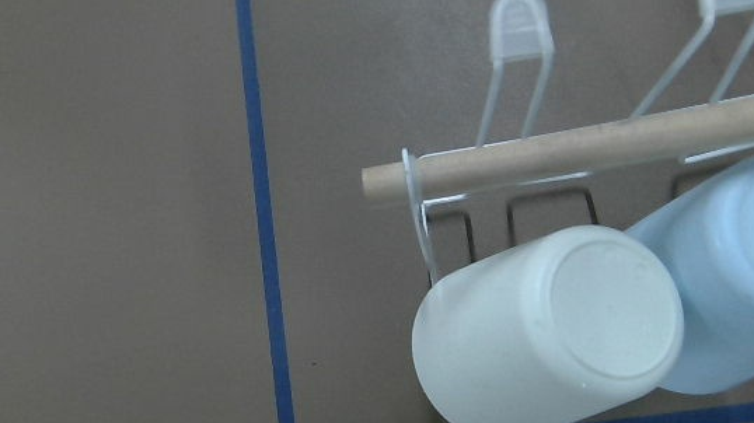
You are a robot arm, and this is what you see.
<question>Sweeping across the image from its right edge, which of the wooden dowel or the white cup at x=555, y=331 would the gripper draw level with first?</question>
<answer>The wooden dowel.</answer>
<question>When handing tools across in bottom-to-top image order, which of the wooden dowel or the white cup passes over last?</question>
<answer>The wooden dowel.</answer>
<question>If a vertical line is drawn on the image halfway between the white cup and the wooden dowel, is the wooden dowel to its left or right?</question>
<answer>Right.</answer>
